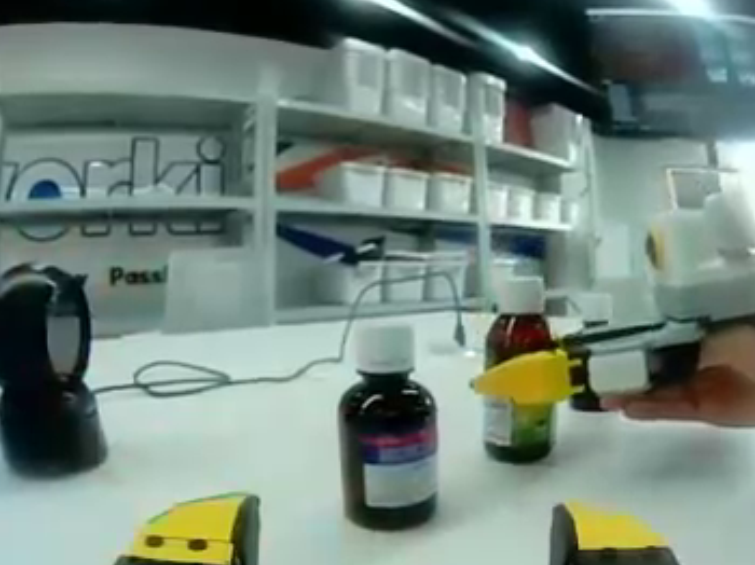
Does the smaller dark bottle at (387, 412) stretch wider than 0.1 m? no
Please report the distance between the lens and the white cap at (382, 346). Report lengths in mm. 225 mm.
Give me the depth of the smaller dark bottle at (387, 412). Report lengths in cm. Somewhere near 21.6 cm.
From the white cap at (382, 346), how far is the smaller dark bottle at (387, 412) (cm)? It's about 3.3 cm.
